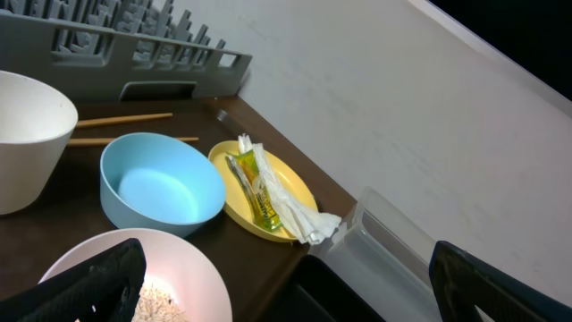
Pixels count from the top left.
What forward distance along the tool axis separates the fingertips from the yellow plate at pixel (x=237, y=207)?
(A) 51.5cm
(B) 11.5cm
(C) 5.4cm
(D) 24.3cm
(D) 24.3cm
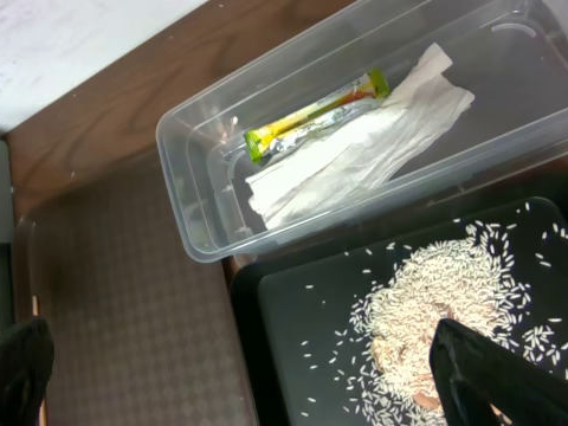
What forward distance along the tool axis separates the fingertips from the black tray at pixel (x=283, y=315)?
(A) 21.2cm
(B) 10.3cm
(A) 21.2cm
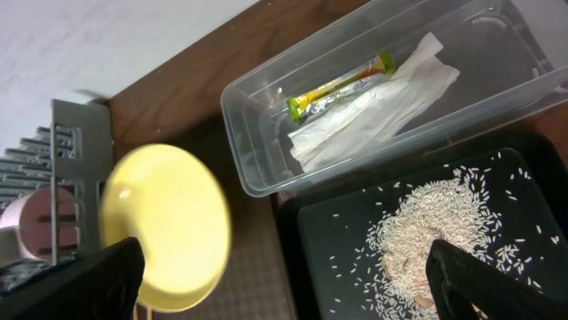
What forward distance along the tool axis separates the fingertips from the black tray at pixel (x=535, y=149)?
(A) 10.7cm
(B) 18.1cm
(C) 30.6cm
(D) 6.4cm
(B) 18.1cm
